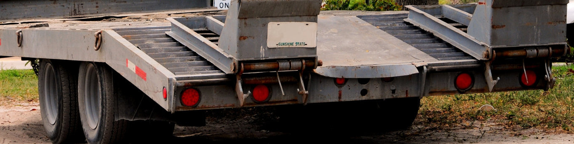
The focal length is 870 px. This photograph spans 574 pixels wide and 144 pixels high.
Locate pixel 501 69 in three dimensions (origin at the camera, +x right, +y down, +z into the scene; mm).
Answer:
(1363, -17, 5448)

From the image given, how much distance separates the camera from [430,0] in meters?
11.7

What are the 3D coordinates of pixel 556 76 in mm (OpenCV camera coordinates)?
(3013, 50, 9597)

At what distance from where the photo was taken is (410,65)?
5.25m

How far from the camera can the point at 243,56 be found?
15.7 feet

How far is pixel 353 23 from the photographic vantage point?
6380 millimetres

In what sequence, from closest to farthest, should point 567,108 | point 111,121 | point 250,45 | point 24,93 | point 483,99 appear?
point 250,45, point 111,121, point 567,108, point 483,99, point 24,93

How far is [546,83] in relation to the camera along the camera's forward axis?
556 centimetres

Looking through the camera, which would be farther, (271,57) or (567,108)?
(567,108)

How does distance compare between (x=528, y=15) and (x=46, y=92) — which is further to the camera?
(x=46, y=92)

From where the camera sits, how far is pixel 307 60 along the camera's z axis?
4.94m

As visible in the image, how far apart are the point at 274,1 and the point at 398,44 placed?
139cm

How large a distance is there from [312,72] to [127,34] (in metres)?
1.25

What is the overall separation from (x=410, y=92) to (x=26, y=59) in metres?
3.82

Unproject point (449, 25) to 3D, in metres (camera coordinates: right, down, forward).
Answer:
(1.11, -0.32, 5.90)

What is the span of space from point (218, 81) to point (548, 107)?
364cm

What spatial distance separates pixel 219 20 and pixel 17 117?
4.23 meters

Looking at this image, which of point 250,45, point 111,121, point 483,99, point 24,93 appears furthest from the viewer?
point 24,93

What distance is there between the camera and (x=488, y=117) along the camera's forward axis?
7309 millimetres

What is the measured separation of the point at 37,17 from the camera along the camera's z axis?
8230 mm

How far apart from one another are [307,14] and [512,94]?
3.98 metres

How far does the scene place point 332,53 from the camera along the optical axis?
5562 millimetres

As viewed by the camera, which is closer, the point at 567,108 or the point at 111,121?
the point at 111,121
